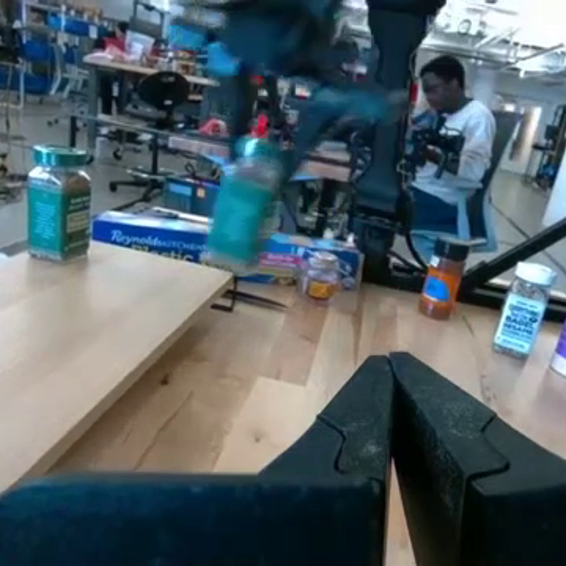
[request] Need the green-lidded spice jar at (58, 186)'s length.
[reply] 10.6 centimeters
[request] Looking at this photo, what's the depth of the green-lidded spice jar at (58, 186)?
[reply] 46.4 centimeters
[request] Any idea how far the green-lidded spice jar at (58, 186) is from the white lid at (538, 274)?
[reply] 50.5 centimeters
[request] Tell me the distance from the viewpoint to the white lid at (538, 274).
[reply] 58.2 centimeters
